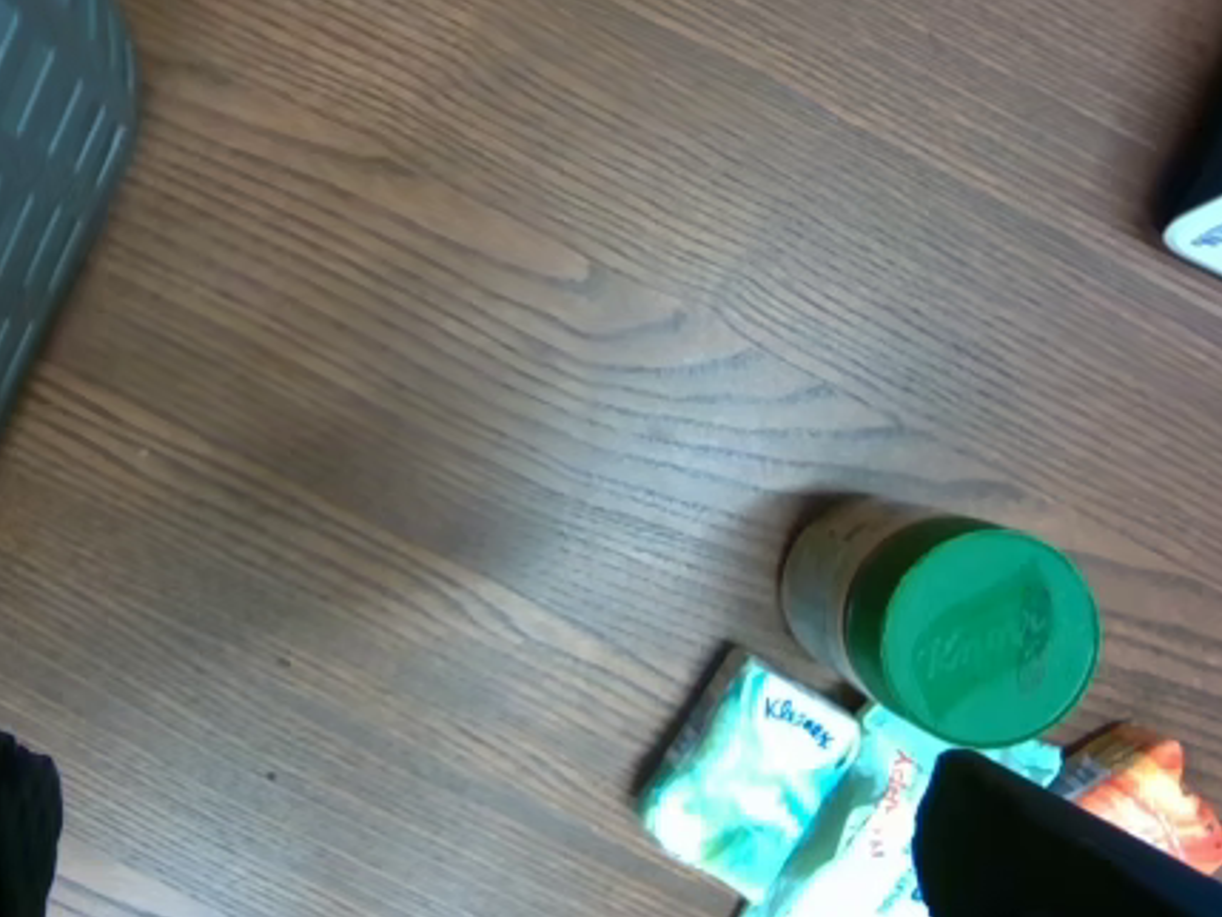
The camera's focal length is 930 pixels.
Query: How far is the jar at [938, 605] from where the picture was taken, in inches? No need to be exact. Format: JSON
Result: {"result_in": 10}
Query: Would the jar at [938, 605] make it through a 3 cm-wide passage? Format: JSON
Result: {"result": false}
